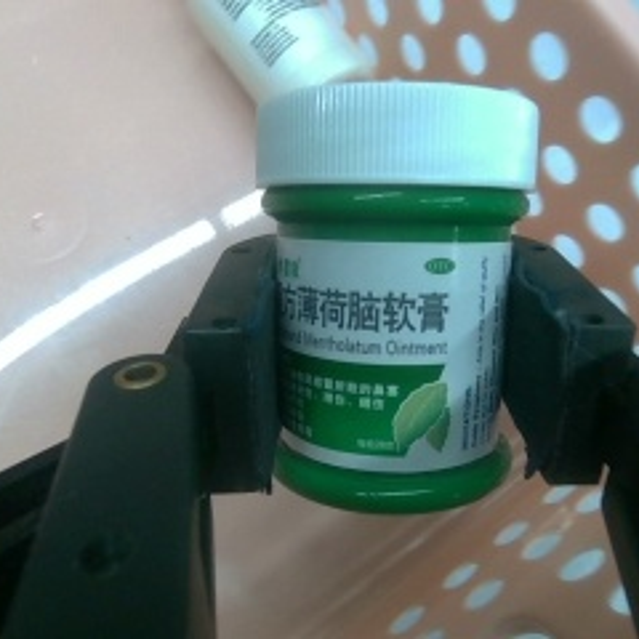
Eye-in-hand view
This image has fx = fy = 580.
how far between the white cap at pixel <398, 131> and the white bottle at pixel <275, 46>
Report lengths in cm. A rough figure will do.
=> 8 centimetres
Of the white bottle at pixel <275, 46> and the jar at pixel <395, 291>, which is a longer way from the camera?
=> the white bottle
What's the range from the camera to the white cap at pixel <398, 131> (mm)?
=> 81 millimetres
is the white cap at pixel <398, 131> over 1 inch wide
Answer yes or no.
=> no
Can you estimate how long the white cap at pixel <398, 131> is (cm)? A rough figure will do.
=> 4 centimetres
